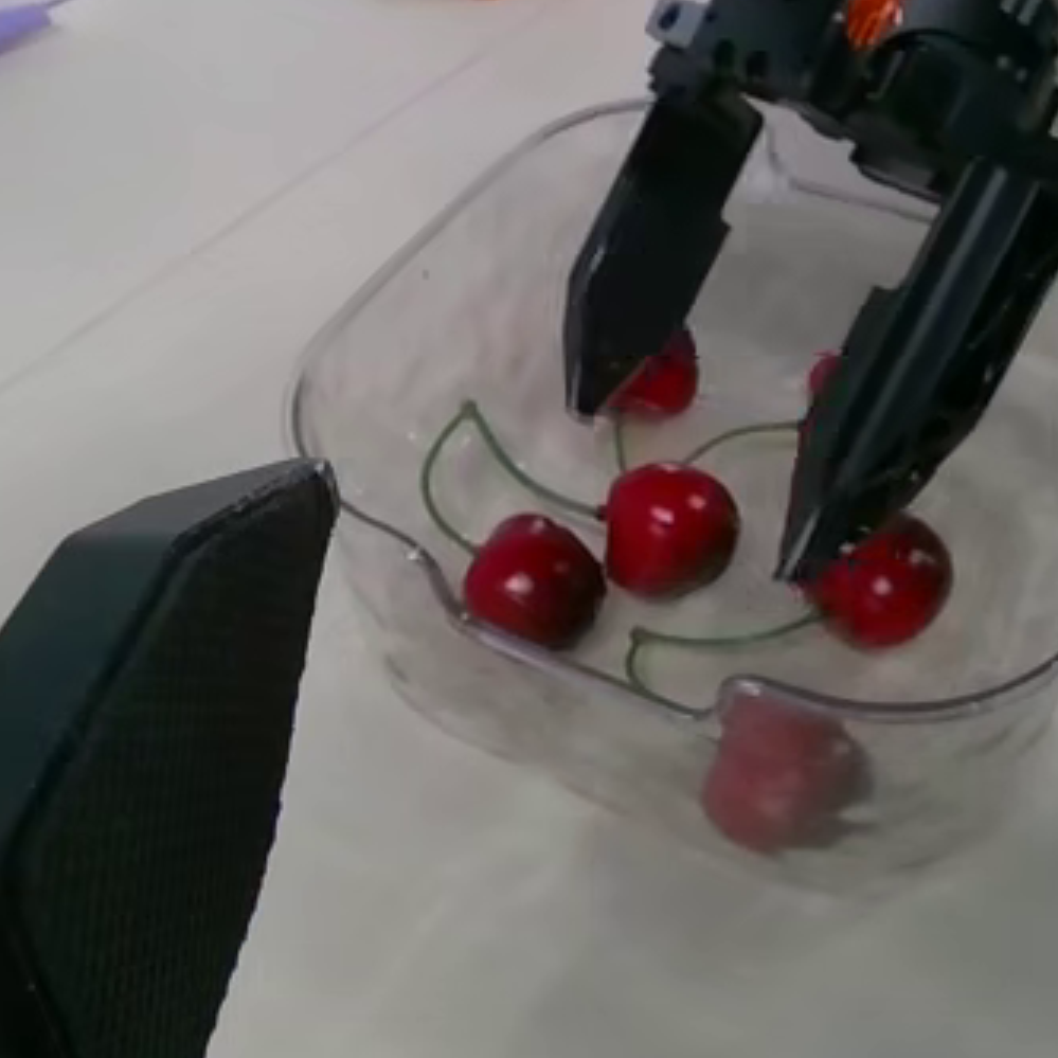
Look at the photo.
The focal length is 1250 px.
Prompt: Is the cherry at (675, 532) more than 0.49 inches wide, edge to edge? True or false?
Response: True

